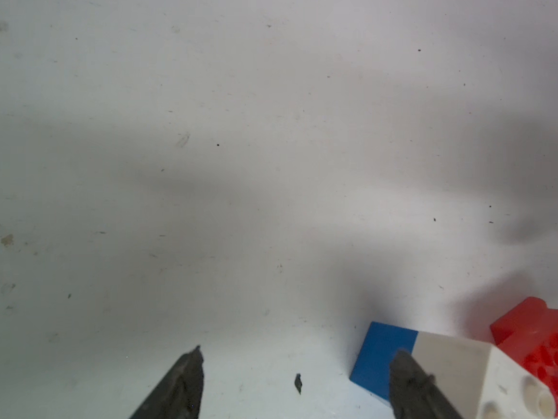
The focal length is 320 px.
Point (493,9) has a depth from the camera of 286 mm.
distance from point (550,110) to point (159,404) is roughly 373 mm
The scene depth at point (163,260) is 160 mm.
Going straight from point (493,9) to point (163,260) covers 352 mm.
In camera coordinates, point (159,404) has a depth of 78 mm.
Going straight from point (251,205) to point (287,75) covers 82 mm.
